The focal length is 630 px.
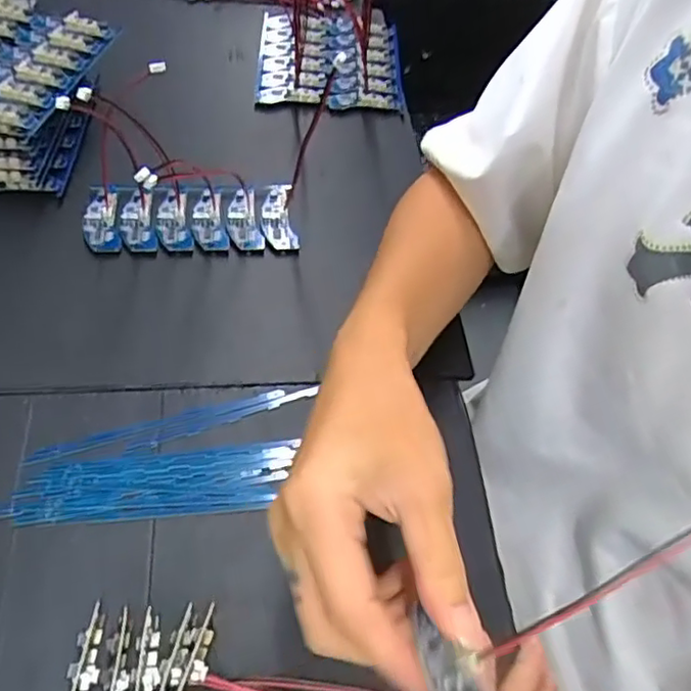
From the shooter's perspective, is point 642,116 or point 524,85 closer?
point 642,116

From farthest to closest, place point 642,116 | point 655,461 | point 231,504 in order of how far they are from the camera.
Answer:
point 231,504
point 655,461
point 642,116

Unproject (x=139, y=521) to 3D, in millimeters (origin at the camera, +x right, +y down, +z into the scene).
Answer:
(-116, 99, 353)

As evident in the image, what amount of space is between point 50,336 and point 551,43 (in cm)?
35.0

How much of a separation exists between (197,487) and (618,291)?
251 millimetres

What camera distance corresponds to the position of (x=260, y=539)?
0.351 m

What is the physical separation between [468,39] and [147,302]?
4.800 feet

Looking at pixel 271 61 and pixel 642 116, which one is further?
pixel 271 61

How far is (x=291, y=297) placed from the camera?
464 millimetres

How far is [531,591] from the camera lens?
17.45 inches

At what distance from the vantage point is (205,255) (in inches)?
18.46

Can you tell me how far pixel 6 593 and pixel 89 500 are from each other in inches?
2.35

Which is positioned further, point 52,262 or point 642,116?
point 52,262

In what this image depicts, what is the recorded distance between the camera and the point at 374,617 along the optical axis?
22.2 cm

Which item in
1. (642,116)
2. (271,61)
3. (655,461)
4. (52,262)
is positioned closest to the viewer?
(642,116)

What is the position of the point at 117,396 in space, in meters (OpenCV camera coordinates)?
(-0.143, 0.032, 0.394)

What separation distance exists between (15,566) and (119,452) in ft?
0.260

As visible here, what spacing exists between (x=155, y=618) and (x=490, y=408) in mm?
237

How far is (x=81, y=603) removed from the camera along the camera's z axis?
31.9cm

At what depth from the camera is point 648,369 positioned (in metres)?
0.299

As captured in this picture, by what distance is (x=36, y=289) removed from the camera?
431 millimetres

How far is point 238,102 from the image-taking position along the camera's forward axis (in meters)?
0.576

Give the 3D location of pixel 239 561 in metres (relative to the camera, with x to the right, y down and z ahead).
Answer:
(-0.058, 0.118, 0.343)
